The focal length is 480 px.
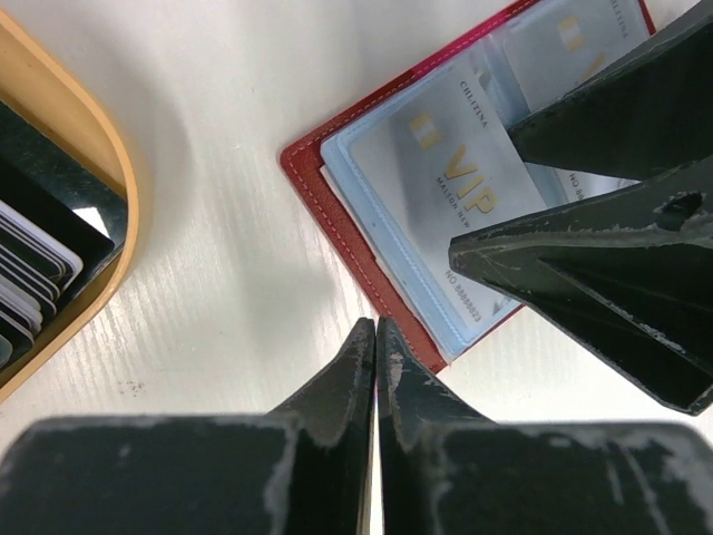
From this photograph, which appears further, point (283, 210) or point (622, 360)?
point (283, 210)

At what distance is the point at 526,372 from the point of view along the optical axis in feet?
0.68

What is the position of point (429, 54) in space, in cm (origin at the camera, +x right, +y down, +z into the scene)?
(2.6, -7.7, 17.2)

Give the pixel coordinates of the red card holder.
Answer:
(351, 230)

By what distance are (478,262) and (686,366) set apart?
2.42 inches

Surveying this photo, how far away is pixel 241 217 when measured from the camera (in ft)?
0.54

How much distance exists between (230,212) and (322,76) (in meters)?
0.06

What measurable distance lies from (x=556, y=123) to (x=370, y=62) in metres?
0.07

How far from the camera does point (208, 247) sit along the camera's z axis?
0.16m

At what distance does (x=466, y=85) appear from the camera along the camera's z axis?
169mm

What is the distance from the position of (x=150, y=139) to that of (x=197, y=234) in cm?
3.3

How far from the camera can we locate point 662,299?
113mm

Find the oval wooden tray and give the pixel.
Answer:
(120, 184)

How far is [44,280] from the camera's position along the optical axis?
0.13 meters

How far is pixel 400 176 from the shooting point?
6.60 inches

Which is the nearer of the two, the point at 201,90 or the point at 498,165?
the point at 201,90

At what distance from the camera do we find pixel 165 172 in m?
0.16

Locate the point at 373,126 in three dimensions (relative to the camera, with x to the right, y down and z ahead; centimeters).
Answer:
(0.6, -4.8, 16.3)

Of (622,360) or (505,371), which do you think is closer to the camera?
(622,360)
